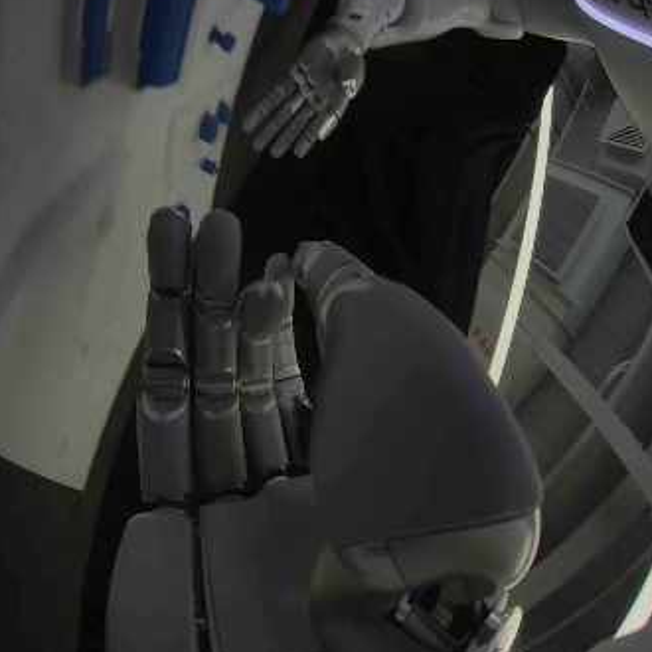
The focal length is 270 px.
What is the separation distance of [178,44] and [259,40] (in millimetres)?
283

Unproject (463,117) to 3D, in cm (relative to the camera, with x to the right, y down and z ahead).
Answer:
(59.5, -72.8, 92.6)

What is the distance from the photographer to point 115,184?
0.137 m

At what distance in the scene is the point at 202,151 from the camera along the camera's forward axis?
28.4cm

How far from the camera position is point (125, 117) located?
0.119 m

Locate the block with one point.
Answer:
(164, 10)

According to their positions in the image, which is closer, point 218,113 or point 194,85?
point 194,85

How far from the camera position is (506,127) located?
97.6cm

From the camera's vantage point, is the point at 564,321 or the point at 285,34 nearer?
the point at 285,34

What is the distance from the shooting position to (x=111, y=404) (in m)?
0.250

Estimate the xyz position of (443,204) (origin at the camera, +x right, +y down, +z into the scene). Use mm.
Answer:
(495, -410, 1010)

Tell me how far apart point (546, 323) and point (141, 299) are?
2.734 metres

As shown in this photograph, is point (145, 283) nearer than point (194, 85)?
No

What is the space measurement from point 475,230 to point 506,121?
1.605 feet

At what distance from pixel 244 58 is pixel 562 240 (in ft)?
8.861

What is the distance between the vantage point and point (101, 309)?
0.175m

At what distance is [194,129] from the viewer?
0.229 metres

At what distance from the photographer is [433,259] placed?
108.3 centimetres
